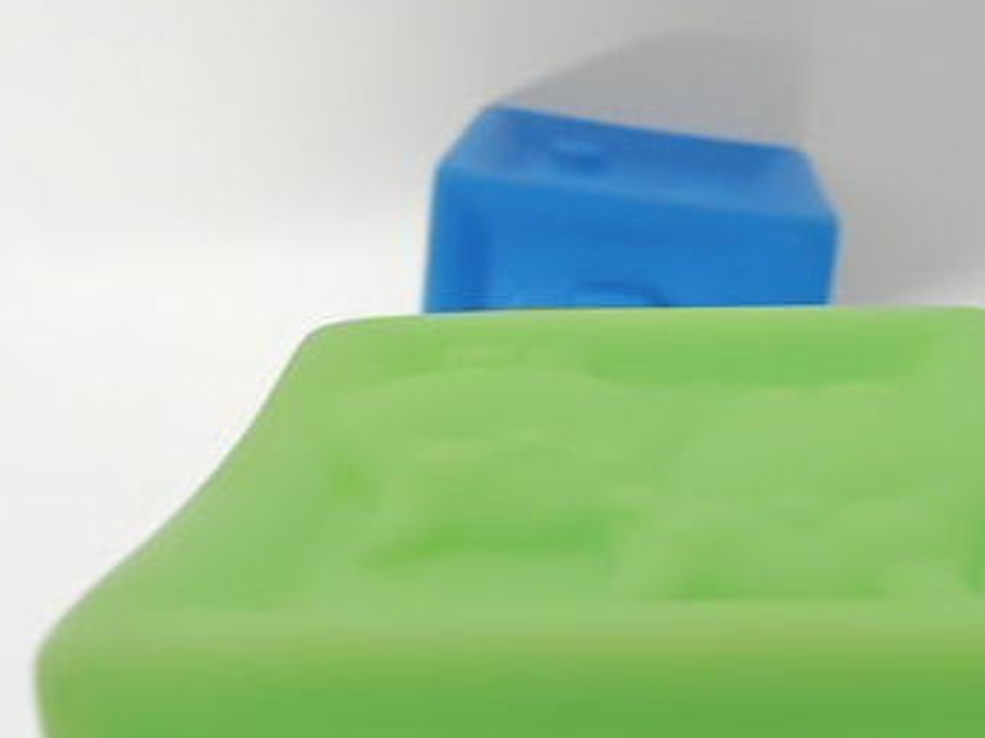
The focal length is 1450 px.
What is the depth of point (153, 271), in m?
0.246
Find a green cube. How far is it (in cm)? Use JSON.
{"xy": [590, 667], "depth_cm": 6.7}
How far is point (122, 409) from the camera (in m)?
0.253
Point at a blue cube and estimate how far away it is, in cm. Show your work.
Location: (558, 208)
Edge pixels: (433, 210), (826, 202)
Apparent span = √((826 - 433)² + (210 - 202)²) = 393 px
True span ≈ 5.4 cm
Distance from the camera = focal length · true span / apparent span = 1450 · 5.4 / 393 = 19.9 cm
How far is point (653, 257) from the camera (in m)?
0.194
